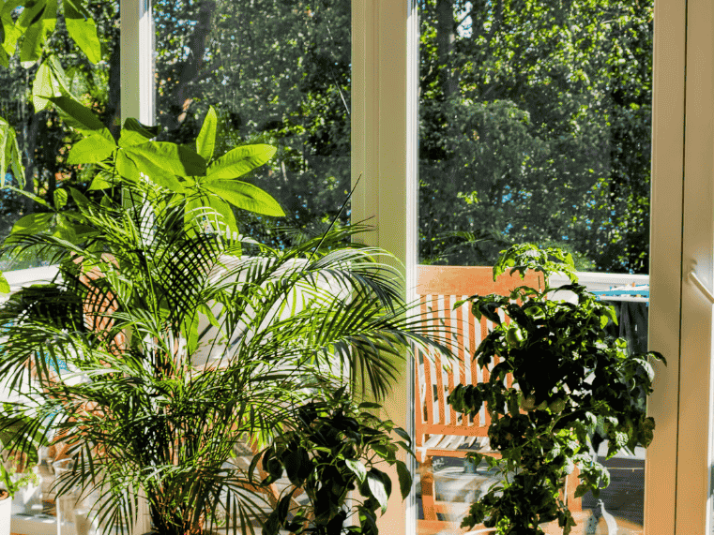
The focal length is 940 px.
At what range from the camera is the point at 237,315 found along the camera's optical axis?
2.45m

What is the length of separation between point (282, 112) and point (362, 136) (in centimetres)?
29

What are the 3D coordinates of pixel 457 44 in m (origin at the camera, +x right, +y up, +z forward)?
(0.31, 0.70, 2.94)

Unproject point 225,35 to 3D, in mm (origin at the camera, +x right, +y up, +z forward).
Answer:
(-436, 773, 3091)

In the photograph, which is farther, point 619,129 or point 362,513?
point 619,129

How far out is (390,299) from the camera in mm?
2603

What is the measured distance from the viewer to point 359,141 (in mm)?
2996

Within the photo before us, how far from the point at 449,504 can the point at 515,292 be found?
82 centimetres

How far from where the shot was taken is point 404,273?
9.89ft

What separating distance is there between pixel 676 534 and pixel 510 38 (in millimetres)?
1574

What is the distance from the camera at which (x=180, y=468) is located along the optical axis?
234 centimetres

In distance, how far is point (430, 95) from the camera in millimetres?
2979

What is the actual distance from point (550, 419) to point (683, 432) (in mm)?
481

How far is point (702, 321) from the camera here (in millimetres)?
2801

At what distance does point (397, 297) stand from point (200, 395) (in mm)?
632

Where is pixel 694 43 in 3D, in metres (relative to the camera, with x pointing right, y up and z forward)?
(0.97, 0.64, 2.76)

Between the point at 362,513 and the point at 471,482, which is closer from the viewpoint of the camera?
the point at 362,513

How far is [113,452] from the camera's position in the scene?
2.44 m

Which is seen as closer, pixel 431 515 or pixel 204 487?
pixel 204 487

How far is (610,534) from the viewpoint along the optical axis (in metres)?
2.93

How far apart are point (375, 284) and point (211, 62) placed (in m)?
1.05
